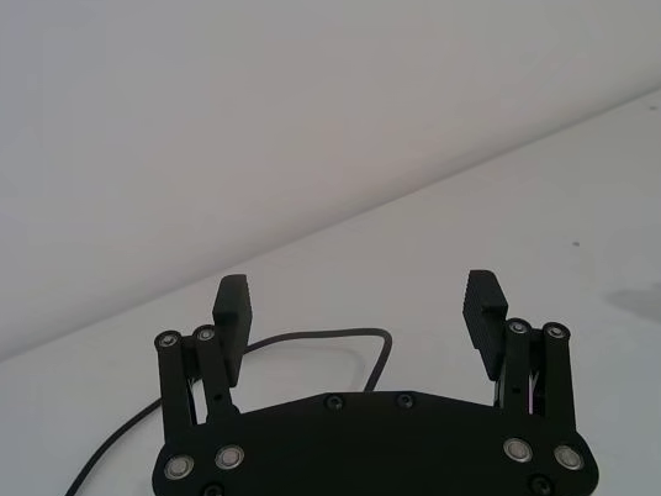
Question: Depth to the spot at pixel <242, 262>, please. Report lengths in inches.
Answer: 19.6 inches

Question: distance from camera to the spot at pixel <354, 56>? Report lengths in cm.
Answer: 47.7 centimetres

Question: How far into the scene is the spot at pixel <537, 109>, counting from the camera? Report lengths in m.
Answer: 0.606 metres

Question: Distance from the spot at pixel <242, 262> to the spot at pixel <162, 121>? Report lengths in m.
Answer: 0.156 metres

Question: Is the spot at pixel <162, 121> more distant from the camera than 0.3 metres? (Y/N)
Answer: Y

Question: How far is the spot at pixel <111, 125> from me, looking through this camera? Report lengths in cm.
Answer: 40.2 centimetres

